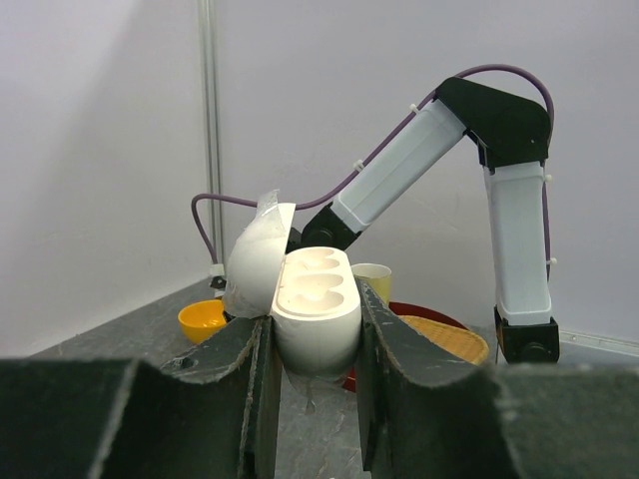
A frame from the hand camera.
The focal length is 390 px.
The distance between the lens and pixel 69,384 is 3.3 cm.
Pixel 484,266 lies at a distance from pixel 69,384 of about 84.0 cm.
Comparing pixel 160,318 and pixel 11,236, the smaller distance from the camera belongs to pixel 11,236.
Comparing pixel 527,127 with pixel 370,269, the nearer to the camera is pixel 527,127.
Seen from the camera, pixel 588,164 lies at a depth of 68.4 cm.
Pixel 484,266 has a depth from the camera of 79.7 cm.
